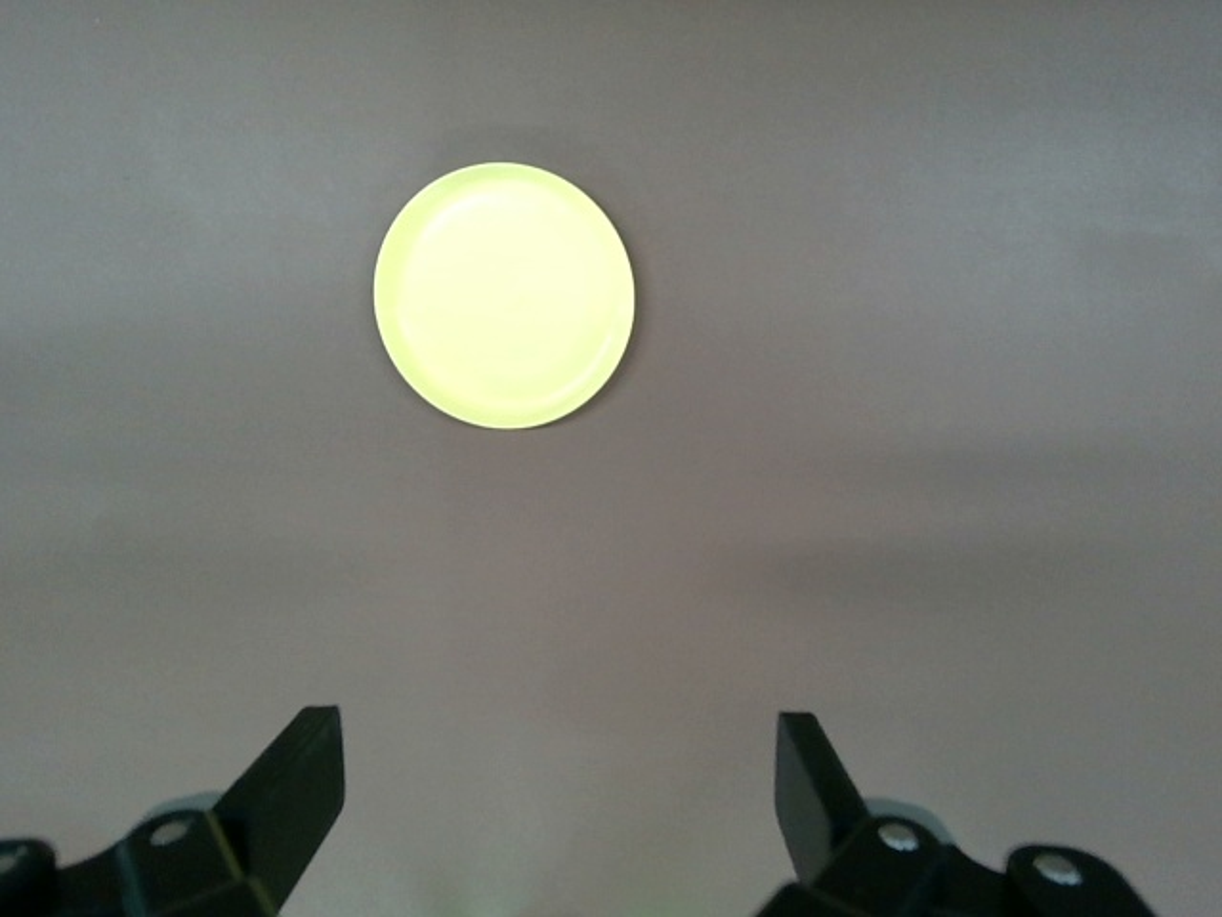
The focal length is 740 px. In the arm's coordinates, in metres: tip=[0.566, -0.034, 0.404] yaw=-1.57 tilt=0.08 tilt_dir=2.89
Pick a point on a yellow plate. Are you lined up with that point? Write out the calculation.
Yellow plate: pixel (503, 277)
Going straight down, the gripper lands at: (606, 435)
Gap right in the picture ~ -0.073 m
Gap up in the picture ~ 0.117 m
Picture right, in the arm's axes = (cos(yaw), sin(yaw)) = (cos(-1.57), sin(-1.57)) = (0.001, -1.000)
Picture up, in the arm's axes = (-sin(yaw), cos(yaw)) = (1.000, 0.001)
Move = gap right * picture right + gap up * picture up = -0.073 * (0.001, -1.000) + 0.117 * (1.000, 0.001) = (0.117, 0.073) m
Goal = tip + move = (0.566, -0.034) + (0.117, 0.073) = (0.683, 0.039) m
Distance to move = sqrt(0.117**2 + 0.073**2) = 0.138 m
Lined up (within 0.02 m)? 0.138 >= 0.02, so no
